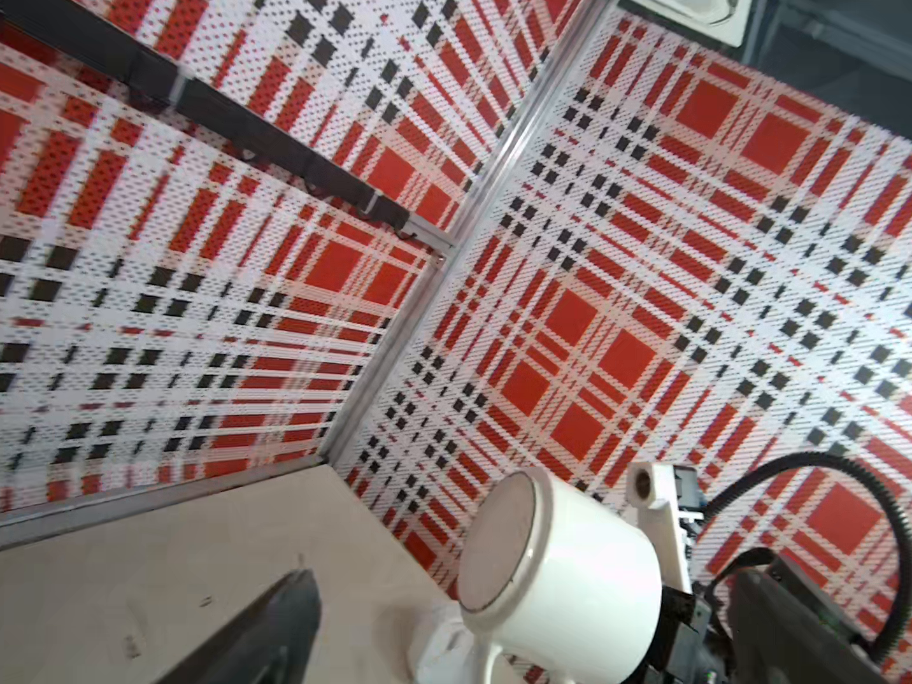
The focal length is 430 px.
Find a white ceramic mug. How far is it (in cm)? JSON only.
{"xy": [558, 570], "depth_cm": 19.4}
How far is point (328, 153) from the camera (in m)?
0.512
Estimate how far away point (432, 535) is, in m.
0.806
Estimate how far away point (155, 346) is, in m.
0.496
